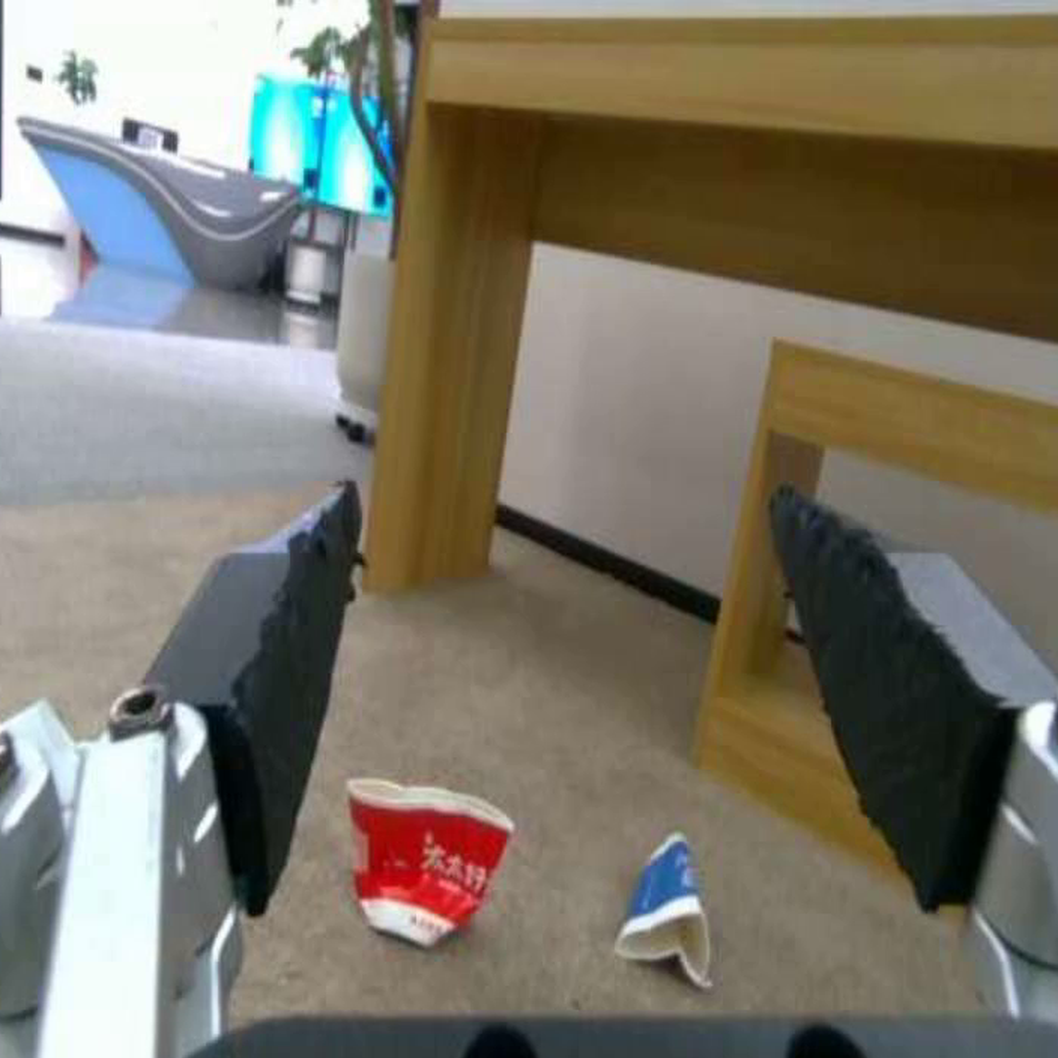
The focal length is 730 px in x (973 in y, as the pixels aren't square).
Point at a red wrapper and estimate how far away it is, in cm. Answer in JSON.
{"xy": [429, 843], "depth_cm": 69.6}
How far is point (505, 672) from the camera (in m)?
1.227
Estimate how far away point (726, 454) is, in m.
1.651
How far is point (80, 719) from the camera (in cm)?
86.8
